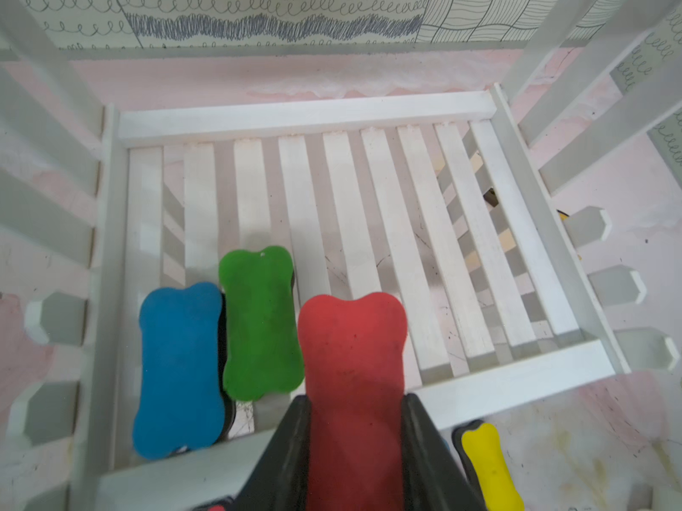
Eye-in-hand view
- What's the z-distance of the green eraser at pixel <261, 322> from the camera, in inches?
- 5.8 inches
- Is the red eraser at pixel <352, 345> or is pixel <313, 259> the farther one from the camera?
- Pixel <313, 259>
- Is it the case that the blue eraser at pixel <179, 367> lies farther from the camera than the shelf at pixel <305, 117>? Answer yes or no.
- No
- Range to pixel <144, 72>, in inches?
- 14.8 inches
